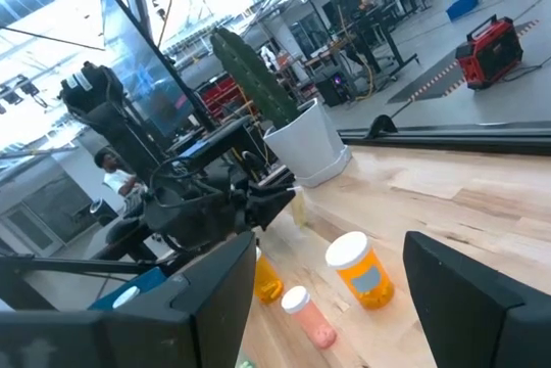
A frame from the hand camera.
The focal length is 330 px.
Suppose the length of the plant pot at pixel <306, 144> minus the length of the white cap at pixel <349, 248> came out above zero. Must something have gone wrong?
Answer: no
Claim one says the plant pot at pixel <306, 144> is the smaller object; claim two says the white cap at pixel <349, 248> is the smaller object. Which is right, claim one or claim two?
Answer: claim two
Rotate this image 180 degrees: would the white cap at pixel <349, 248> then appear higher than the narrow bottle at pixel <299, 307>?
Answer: no
